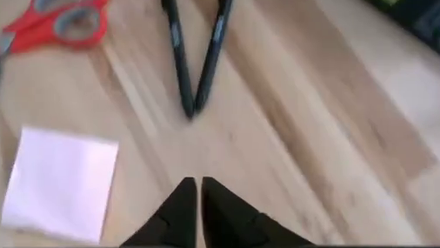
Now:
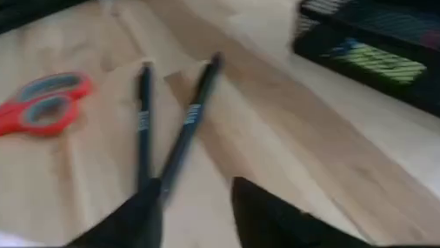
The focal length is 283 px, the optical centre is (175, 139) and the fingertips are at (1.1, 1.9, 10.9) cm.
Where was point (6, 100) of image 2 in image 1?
[26, 8]
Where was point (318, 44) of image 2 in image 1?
out of view
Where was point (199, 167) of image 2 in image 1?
[227, 75]
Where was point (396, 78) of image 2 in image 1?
out of view
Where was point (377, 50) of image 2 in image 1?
out of view
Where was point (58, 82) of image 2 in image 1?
out of view
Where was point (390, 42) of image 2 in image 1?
out of view
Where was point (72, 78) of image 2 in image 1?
out of view
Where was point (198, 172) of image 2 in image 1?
[227, 79]
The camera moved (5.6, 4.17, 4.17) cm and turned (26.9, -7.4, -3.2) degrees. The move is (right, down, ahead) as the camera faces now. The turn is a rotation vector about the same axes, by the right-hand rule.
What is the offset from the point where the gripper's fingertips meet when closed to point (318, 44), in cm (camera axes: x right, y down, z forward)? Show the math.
Match in image 1: out of view, so can't triangulate
Depth by eye ≈ 20.7 cm
Right of the camera = (x - centre x) * depth / focal length = (318 - 175) * 20.7 / 283 = 10.5 cm
Down from the camera = (y - centre y) * depth / focal length = (44 - 139) * 20.7 / 283 = -6.9 cm
Offset = (right, down, depth) - fingertips = (10.5, -6.9, 20.7) - (1.1, 1.9, 10.9) = (9.4, -8.8, 9.8) cm
Between the fingers? no
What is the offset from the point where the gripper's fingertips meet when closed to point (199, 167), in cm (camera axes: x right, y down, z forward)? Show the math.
Match in image 1: (227, 75)
Lens distortion: small
Without the rotation = (227, 75) rotated by (-26.9, 7.4, 3.2) degrees = (267, 215)
Parallax in x = 267 - 199 = 68 px
Pixels from centre = 267 - 175 = 92 px
Depth = (focal length * move right - pixels from centre * move ahead) / parallax = (283 * 5.6 - 92 * 4.17) / 68 = (1584.8 - 383.64) / 68 = 1201.16 / 68 = 17.7 cm
Right of the camera = (x - centre x) * depth / focal length = (199 - 175) * 17.7 / 283 = 1.5 cm
Down from the camera = (y - centre y) * depth / focal length = (167 - 139) * 17.7 / 283 = 1.8 cm
Offset = (right, down, depth) - fingertips = (1.5, 1.8, 17.7) - (1.1, 1.9, 10.9) = (0.4, -0.1, 6.8) cm
Between the fingers? no
